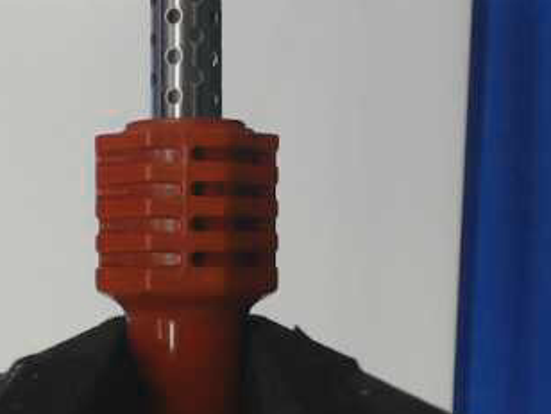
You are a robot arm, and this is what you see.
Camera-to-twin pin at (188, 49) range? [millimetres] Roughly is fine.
Twin pin not found.
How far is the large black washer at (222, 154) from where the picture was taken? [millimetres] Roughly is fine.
Can't see any large black washer.
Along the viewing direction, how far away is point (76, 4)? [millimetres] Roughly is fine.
310
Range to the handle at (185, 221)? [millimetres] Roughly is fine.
145
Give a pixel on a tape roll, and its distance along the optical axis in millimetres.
Tape roll not visible.
